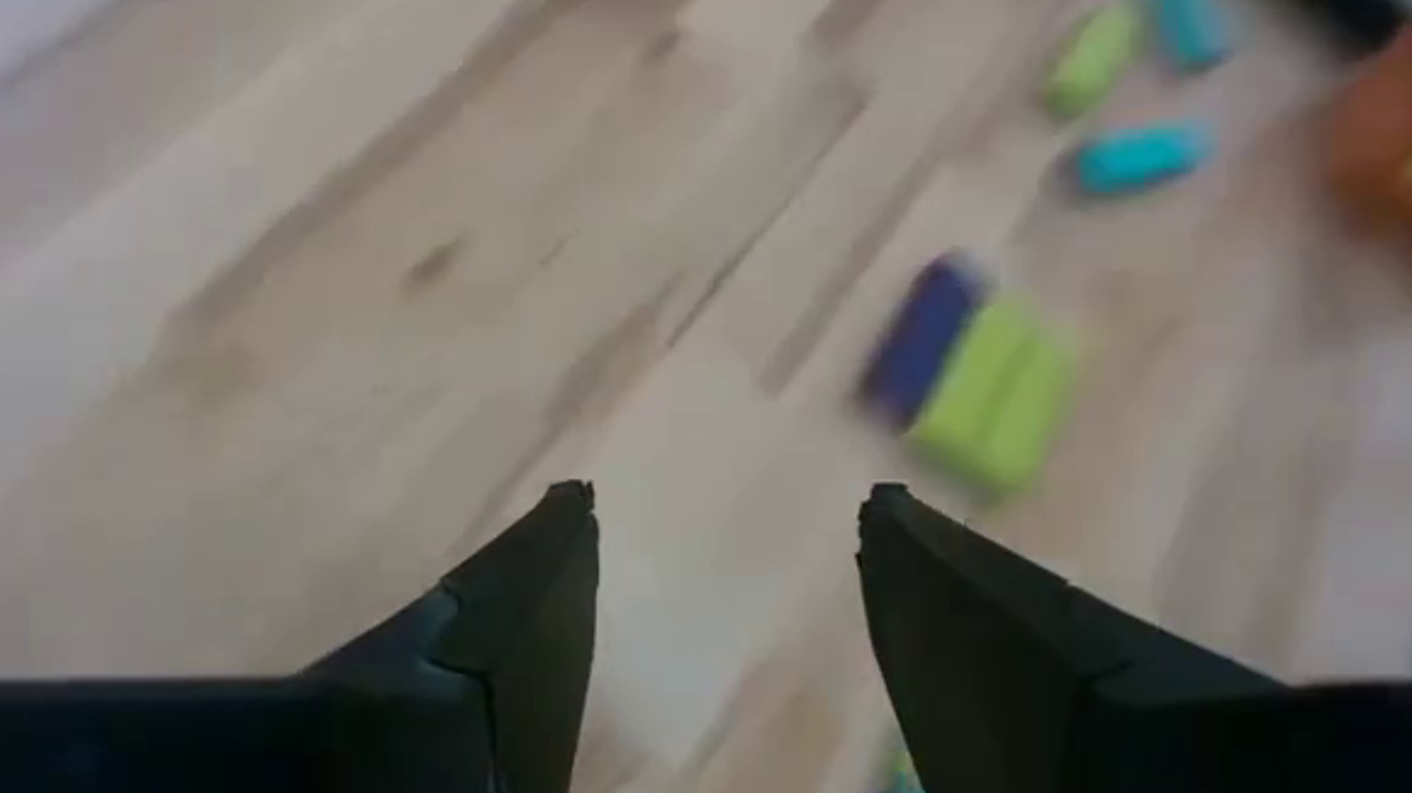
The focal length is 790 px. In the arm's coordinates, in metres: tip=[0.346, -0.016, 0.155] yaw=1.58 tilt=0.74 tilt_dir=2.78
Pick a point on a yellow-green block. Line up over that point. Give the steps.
Yellow-green block: pixel (1028, 417)
Where the gripper would land: (534, 593)
Offset right in the picture: about 0.194 m
Offset up in the picture: about 0.071 m
Picture right, in the arm's axes = (cos(yaw), sin(yaw)) = (cos(1.58), sin(1.58)) = (-0.009, 1.000)
Picture up, in the arm's axes = (-sin(yaw), cos(yaw)) = (-1.000, -0.009)
Move = offset right * picture right + offset up * picture up = 0.194 * (-0.009, 1.000) + 0.071 * (-1.000, -0.009) = (-0.073, 0.193) m
Target = tip + move = (0.346, -0.016) + (-0.073, 0.193) = (0.273, 0.177) m
Length of the move = sqrt((-0.073)^2 + 0.193^2) = 0.206 m
Lined up to begin with (within 0.02 m)? 0.206 >= 0.02, so no
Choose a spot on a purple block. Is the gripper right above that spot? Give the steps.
Purple block: pixel (948, 295)
Where the gripper would land: (534, 593)
Offset right in the picture: about 0.161 m
Offset up in the picture: about 0.120 m
Picture right, in the arm's axes = (cos(yaw), sin(yaw)) = (cos(1.58), sin(1.58)) = (-0.009, 1.000)
Picture up, in the arm's axes = (-sin(yaw), cos(yaw)) = (-1.000, -0.009)
Move = offset right * picture right + offset up * picture up = 0.161 * (-0.009, 1.000) + 0.120 * (-1.000, -0.009) = (-0.121, 0.160) m
Target = tip + move = (0.346, -0.016) + (-0.121, 0.160) = (0.225, 0.144) m
Length of the move = sqrt((-0.121)^2 + 0.160^2) = 0.201 m
Lined up (within 0.02 m)? 0.201 >= 0.02, so no
